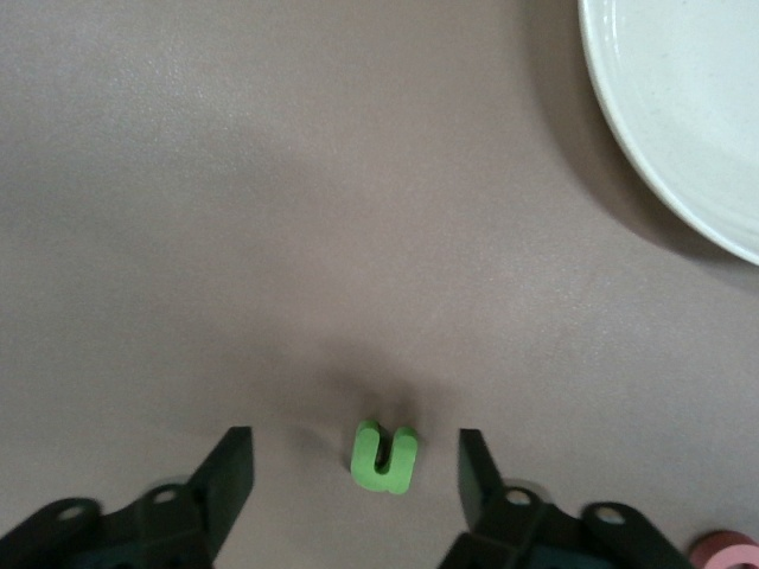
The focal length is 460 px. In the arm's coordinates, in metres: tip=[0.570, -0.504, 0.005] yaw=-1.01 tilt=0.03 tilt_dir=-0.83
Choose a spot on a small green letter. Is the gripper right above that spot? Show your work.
Small green letter: pixel (386, 455)
Where the gripper would land: (354, 463)
Error right in the image ≈ 0.011 m
Error up in the image ≈ -0.002 m
Image right, in the arm's axes = (cos(yaw), sin(yaw)) = (cos(-1.01), sin(-1.01)) = (0.532, -0.847)
Image up, in the arm's axes = (-sin(yaw), cos(yaw)) = (0.847, 0.532)
Move = error right · image right + error up · image up = 0.011 · (0.532, -0.847) + (-0.002) · (0.847, 0.532) = (0.004, -0.010) m
New position = tip + move = (0.570, -0.504) + (0.004, -0.010) = (0.574, -0.514) m
Length of the move = √(0.004² + (-0.010)²) = 0.011 m
Lined up (within 0.02 m)? 0.011 < 0.02, so yes
